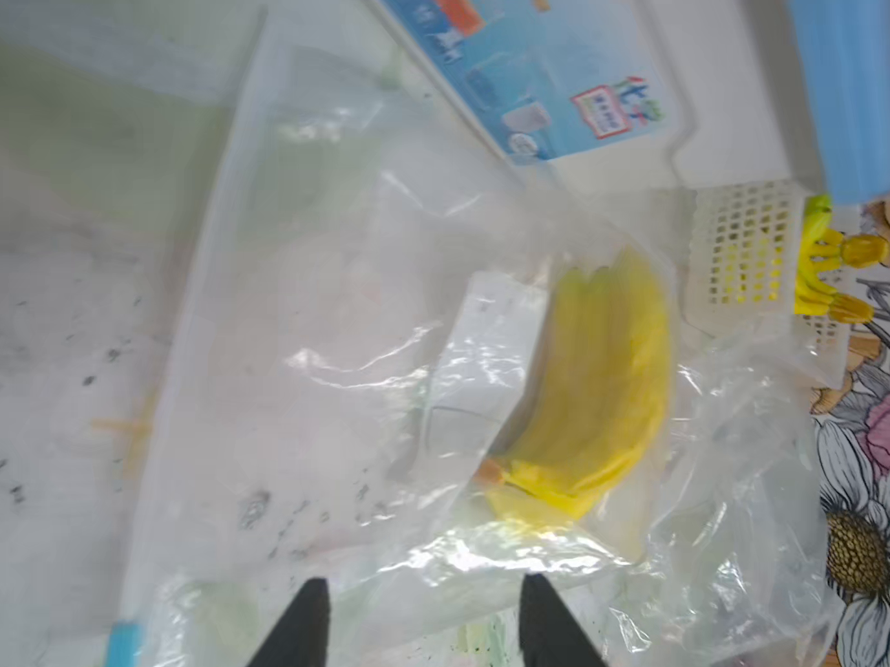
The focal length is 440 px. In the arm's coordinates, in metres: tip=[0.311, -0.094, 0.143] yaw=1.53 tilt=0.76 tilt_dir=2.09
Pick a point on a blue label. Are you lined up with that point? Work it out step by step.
Blue label: at (536, 49)
Where the gripper would land if it went straight down: (248, 455)
Gap right in the picture ≈ 0.113 m
Gap up in the picture ≈ 0.171 m
Picture right, in the arm's axes = (cos(yaw), sin(yaw)) = (cos(1.53), sin(1.53)) = (0.041, 0.999)
Picture up, in the arm's axes = (-sin(yaw), cos(yaw)) = (-0.999, 0.041)
Move = gap right × picture right + gap up × picture up = 0.113 × (0.041, 0.999) + 0.171 × (-0.999, 0.041) = (-0.166, 0.120) m
Goal = tip + move = (0.311, -0.094) + (-0.166, 0.120) = (0.145, 0.026) m
Distance to move = √((-0.166)² + 0.120²) = 0.205 m
Lined up (within 0.02 m)? 0.205 ≥ 0.02, so no
